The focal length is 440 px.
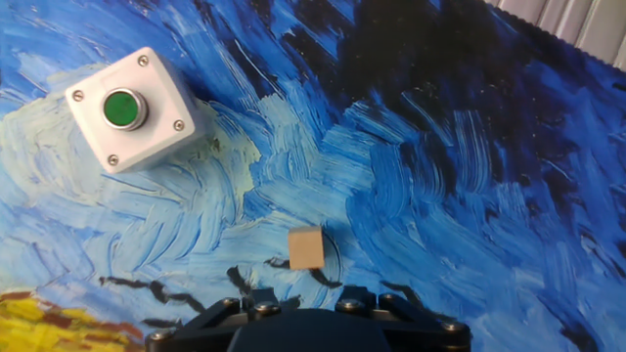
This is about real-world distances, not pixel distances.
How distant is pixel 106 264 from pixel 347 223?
0.701ft

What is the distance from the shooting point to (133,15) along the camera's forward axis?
0.381 metres

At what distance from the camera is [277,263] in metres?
0.390

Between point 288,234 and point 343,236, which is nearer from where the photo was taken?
point 288,234

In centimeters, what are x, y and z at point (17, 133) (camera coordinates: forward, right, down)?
(38.2, -25.7, -3.3)

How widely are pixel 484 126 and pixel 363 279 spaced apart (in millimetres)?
172

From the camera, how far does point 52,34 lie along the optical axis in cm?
38.0

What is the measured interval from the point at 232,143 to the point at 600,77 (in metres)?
0.329

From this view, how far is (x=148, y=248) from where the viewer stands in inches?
15.23

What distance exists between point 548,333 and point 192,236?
1.077 ft

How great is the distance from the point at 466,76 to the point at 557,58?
0.268 ft

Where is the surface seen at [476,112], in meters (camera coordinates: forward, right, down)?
(0.390, 0.141, -0.052)

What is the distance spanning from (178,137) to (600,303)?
389mm

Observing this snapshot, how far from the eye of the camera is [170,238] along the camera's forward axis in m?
0.387

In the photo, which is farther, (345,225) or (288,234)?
(345,225)

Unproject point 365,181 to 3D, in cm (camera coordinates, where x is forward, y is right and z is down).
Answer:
(38.9, 4.4, 0.8)

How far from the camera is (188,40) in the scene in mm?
383

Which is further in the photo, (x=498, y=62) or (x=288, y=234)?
(x=498, y=62)

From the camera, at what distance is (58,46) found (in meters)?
0.380

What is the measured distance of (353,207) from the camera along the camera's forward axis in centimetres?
38.9

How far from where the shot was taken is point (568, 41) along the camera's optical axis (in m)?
0.391
